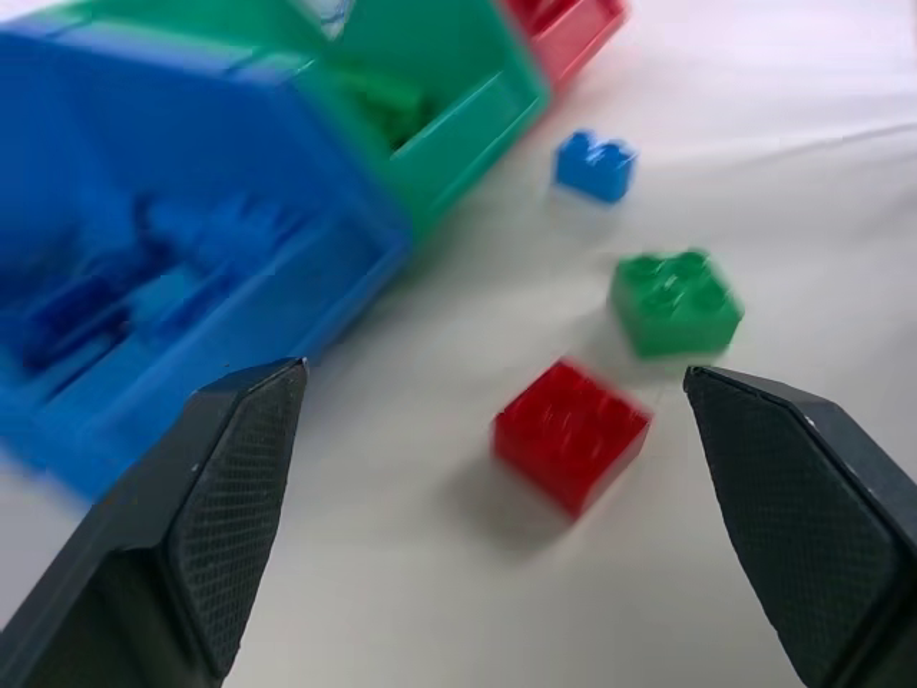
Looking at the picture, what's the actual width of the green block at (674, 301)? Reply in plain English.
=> About 4.0 centimetres, judging by the image.
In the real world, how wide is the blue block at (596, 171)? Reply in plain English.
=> Somewhere near 2.3 centimetres.
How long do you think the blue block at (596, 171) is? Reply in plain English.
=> Somewhere around 3.6 centimetres.
